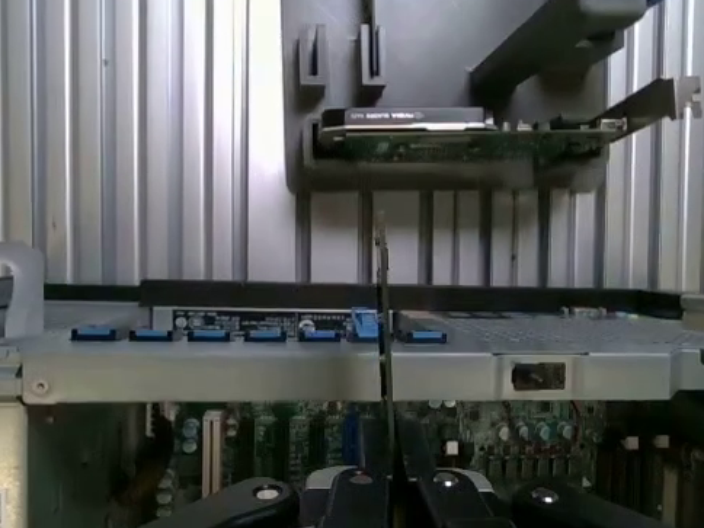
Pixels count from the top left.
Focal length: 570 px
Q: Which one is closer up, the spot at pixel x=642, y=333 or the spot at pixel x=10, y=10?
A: The closer one is the spot at pixel x=642, y=333.
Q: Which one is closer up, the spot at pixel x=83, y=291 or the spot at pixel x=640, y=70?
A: The closer one is the spot at pixel x=83, y=291.
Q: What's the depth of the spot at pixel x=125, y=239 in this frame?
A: The spot at pixel x=125, y=239 sits about 347 millimetres away.
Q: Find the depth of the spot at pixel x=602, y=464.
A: The depth is 368 millimetres.
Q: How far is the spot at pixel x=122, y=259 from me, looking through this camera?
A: It's 347 millimetres away.
